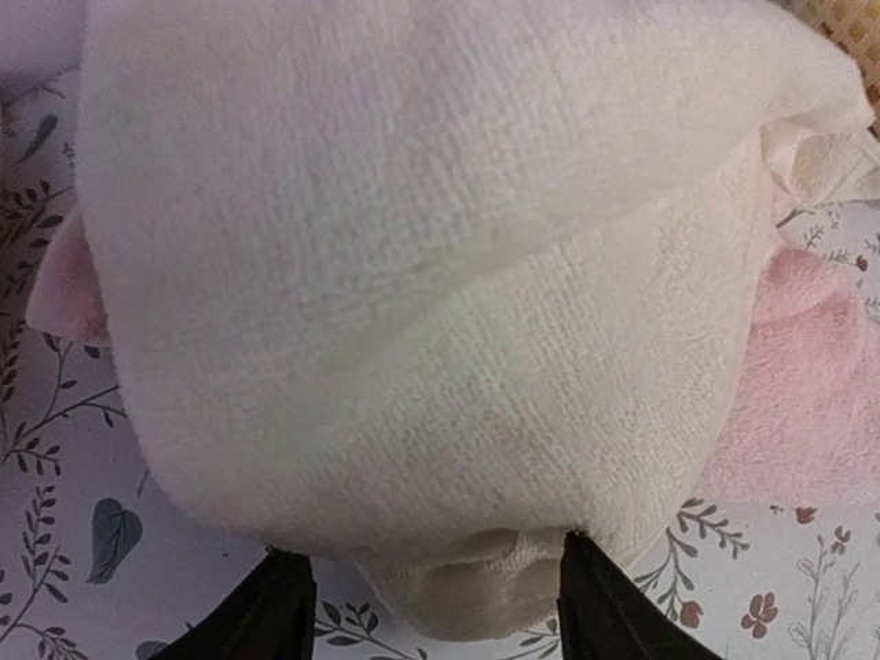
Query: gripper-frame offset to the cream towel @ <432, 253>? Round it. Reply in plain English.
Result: Measured from the fingertips in the gripper frame, the cream towel @ <432, 253> lies 0 cm to the left, 7 cm up and 0 cm back.
